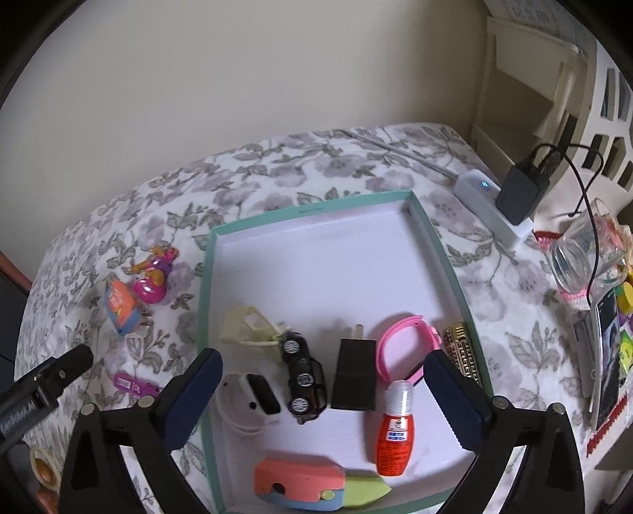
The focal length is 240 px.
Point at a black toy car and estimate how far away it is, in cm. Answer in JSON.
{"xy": [308, 395], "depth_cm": 15.7}
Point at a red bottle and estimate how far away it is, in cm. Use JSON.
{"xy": [394, 446], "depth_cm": 13.4}
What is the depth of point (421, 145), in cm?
33.9
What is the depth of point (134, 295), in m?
0.222
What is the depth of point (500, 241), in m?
0.234
